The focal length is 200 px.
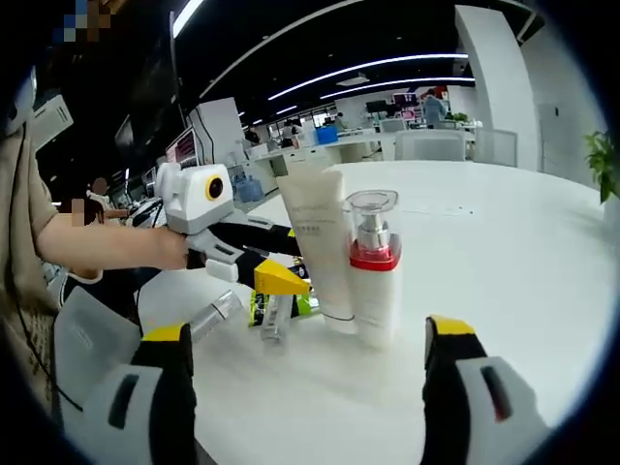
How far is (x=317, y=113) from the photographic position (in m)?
5.074

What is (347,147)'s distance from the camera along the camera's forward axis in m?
2.988

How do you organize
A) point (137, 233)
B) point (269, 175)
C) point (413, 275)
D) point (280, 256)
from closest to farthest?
point (137, 233), point (413, 275), point (280, 256), point (269, 175)

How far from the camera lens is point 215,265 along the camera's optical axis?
176 mm

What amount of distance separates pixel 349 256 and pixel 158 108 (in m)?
0.684

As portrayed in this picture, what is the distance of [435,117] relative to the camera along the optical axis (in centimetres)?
269.2

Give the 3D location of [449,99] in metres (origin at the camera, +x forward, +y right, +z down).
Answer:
(3.658, 3.889, -3.649)

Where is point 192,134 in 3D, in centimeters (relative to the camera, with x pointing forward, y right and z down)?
(53.3, -37.7, -32.1)

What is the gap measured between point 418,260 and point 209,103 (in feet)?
16.865

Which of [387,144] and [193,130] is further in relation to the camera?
[387,144]

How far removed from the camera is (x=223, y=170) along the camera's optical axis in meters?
0.204

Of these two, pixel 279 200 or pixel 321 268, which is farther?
pixel 279 200

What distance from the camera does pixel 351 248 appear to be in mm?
152

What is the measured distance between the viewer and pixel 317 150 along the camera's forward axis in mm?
2625

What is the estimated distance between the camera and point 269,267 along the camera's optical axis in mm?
173

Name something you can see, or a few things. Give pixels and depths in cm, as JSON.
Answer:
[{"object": "tube", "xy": [320, 242], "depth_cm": 16.8}, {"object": "bottle", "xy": [376, 271], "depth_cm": 13.9}]

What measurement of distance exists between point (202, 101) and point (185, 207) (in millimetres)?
5265

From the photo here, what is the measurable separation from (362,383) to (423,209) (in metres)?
0.413
